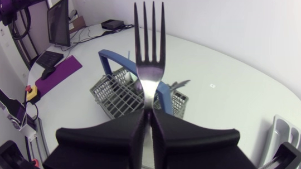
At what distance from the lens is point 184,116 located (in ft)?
1.22

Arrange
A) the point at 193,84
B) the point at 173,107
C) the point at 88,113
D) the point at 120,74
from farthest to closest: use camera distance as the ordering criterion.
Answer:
the point at 193,84 > the point at 88,113 > the point at 120,74 > the point at 173,107

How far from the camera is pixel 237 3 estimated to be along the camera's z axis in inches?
14.99

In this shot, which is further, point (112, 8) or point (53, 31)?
point (112, 8)

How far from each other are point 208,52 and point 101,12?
1.29 metres

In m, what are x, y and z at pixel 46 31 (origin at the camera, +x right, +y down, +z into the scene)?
(-2.515, -1.221, 2.087)

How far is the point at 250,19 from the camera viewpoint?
0.38 metres

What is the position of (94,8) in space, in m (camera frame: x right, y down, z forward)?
(-0.718, -0.976, 1.304)

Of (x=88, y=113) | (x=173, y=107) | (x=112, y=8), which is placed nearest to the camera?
(x=173, y=107)

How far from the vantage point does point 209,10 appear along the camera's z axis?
50.8 cm

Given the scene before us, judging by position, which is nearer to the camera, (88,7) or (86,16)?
(88,7)

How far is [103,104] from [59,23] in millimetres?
917

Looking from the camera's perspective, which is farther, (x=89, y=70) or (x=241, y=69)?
(x=89, y=70)

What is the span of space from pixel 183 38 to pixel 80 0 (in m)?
1.86

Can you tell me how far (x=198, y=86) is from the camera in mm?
448

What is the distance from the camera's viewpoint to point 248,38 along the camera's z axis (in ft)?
1.44

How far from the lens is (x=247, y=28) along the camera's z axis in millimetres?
415

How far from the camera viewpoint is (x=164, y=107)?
0.19m

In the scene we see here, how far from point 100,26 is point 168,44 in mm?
865

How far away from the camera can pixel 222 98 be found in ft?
1.29

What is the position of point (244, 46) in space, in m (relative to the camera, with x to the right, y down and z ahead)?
(0.467, -0.181, 0.481)

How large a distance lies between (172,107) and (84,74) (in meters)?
0.50

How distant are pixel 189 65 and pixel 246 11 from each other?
0.38m
